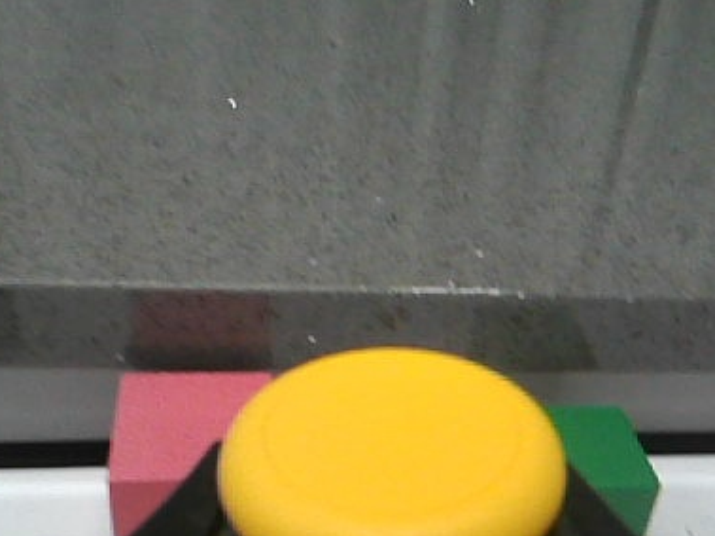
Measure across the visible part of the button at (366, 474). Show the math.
True span ≈ 3.8 cm
Edges: (220, 474), (564, 474)
Apparent span = 564 − 220 = 344 px
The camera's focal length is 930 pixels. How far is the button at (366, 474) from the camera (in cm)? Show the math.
Depth = focal length × true span ÷ apparent span = 930 × 3.8 ÷ 344 = 10.3 cm
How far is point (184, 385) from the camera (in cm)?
36.4
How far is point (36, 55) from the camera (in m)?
0.543
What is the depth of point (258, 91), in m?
0.537
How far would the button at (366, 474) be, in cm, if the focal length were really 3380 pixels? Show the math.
Depth = focal length × true span ÷ apparent span = 3380 × 3.8 ÷ 344 = 37.3 cm
